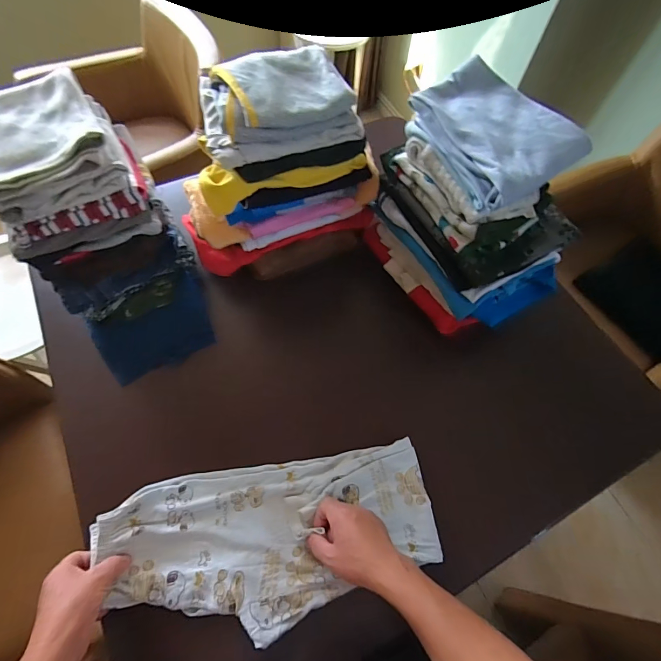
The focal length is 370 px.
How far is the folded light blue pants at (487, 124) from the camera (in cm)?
54.0
